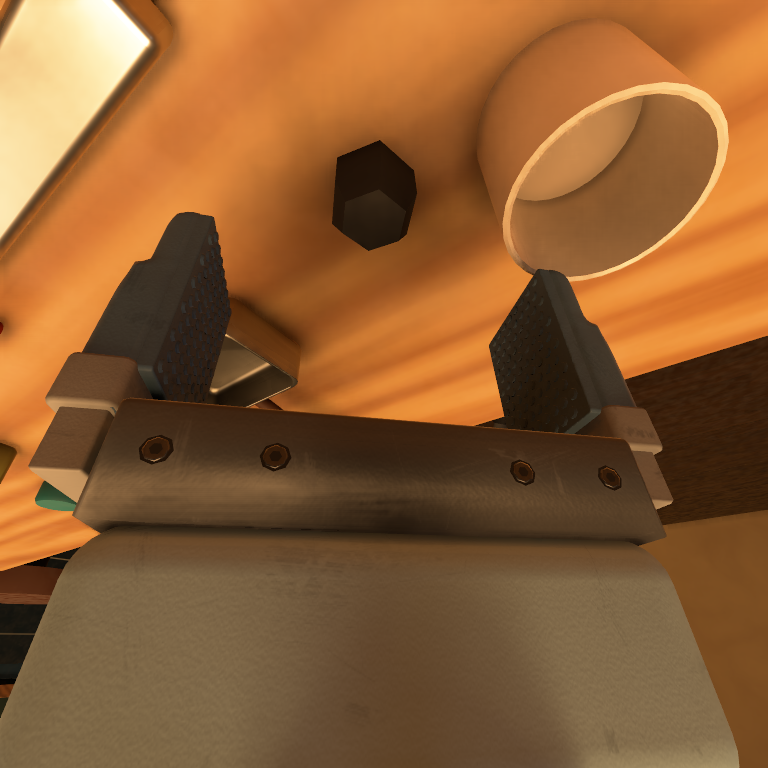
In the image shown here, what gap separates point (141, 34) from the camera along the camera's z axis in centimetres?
10.8

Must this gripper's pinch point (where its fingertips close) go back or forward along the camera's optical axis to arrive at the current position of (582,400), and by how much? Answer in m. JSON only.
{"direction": "back", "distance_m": 0.033}

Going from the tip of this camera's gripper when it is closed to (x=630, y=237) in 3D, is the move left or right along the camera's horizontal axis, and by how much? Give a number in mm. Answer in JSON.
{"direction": "right", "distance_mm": 89}

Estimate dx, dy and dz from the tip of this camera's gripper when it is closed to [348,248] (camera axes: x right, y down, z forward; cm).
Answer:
(-1.5, -3.5, 6.0)

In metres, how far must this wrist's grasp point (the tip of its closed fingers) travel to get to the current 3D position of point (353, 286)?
0.08

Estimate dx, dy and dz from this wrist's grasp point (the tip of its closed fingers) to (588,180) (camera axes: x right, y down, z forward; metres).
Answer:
(0.087, -0.054, 0.032)

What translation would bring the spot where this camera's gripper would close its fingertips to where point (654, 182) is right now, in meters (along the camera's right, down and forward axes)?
(0.095, -0.039, 0.005)

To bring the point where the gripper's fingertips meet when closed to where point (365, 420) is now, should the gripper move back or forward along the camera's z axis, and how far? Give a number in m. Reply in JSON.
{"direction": "back", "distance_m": 0.058}

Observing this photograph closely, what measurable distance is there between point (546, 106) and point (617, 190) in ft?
0.20

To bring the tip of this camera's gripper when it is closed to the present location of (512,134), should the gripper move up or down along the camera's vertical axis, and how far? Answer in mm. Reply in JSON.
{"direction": "up", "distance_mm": 44}

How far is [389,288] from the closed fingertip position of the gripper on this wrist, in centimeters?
8.4

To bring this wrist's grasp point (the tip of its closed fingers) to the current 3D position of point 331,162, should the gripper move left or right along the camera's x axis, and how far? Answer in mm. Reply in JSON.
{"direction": "left", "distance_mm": 18}

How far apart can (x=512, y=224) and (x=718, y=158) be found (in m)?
0.06

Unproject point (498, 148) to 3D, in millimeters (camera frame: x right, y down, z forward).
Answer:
(36, -75, 123)

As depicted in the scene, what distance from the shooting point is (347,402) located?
304 millimetres

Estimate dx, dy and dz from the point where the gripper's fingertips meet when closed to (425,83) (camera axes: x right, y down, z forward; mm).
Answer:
(17, -73, 6)

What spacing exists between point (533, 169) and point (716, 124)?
65mm

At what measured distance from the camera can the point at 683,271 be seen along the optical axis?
20.4cm

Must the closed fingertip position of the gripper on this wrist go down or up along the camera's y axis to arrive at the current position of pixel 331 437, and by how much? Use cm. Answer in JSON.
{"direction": "down", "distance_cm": 4.0}

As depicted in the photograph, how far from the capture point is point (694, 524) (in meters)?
3.54
